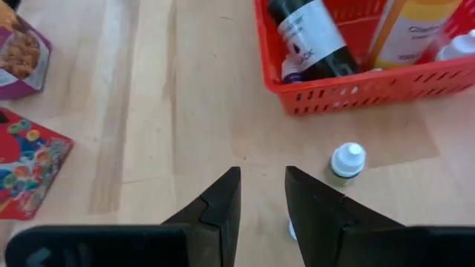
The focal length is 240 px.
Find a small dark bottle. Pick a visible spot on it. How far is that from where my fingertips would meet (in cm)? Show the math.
Where the fingertips would meet: pixel (263, 176), depth ≈ 10.9 cm
Small dark bottle: pixel (307, 29), depth ≈ 16.5 cm
Forward = object depth − fingertip depth = 16.5 − 10.9 = 5.6 cm
Right of the fingertips ≈ 3.6 cm
Down from the fingertips ≈ -9.1 cm
Total distance = √(forward² + right² + down²) = √(5.6² + 3.6² + (-9.1)²) = 11.3 cm
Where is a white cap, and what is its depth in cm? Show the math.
Location: (349, 158)
Opposite edges: (340, 176), (356, 143)
Apparent span = √((356 − 340)² + (176 − 143)²) = 37 px
True span ≈ 2.2 cm
Distance from the camera = focal length × true span / apparent span = 240 × 2.2 / 37 = 14.3 cm
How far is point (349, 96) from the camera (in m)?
0.160
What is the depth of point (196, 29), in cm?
25.7
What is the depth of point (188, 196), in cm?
18.2
